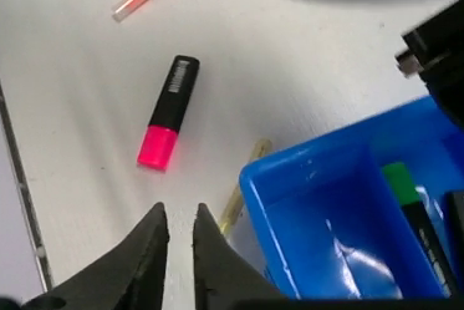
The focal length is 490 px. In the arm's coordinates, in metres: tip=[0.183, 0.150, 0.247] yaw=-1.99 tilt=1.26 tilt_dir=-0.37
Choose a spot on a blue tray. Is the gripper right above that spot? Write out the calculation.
Blue tray: at (334, 234)
Where the gripper would land: (235, 296)
Offset right in the picture ~ 0.075 m
Offset up in the picture ~ 0.045 m
Picture right, in the arm's axes = (cos(yaw), sin(yaw)) = (cos(-1.99), sin(-1.99)) = (-0.407, -0.913)
Picture up, in the arm's axes = (-sin(yaw), cos(yaw)) = (0.913, -0.407)
Move = offset right * picture right + offset up * picture up = 0.075 * (-0.407, -0.913) + 0.045 * (0.913, -0.407) = (0.011, -0.087) m
Target = tip + move = (0.183, 0.150) + (0.011, -0.087) = (0.194, 0.063) m
Length of the move = sqrt(0.011**2 + (-0.087)**2) = 0.088 m
Lined up (within 0.02 m)? 0.088 >= 0.02, so no
